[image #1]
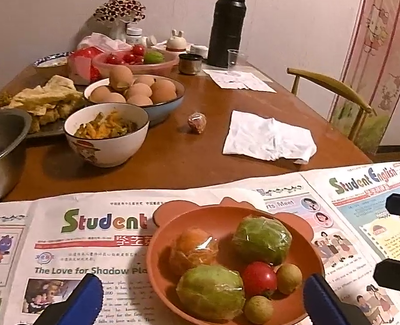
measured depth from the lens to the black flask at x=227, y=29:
80.8 cm
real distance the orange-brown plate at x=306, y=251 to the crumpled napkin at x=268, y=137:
26.5 cm
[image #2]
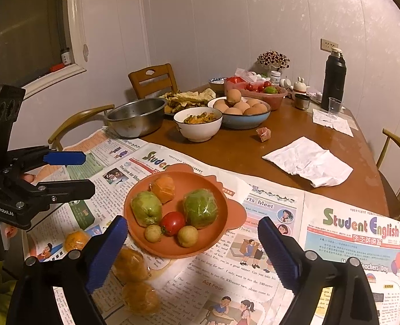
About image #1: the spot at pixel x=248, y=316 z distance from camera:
18.2 cm
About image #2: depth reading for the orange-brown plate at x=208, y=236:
20.5 cm
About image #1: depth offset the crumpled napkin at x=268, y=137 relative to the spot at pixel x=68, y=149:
8.4 cm
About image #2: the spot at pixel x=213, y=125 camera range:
37.4 cm
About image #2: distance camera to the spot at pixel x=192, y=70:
122.2 cm
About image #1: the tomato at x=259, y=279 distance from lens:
20.2 cm
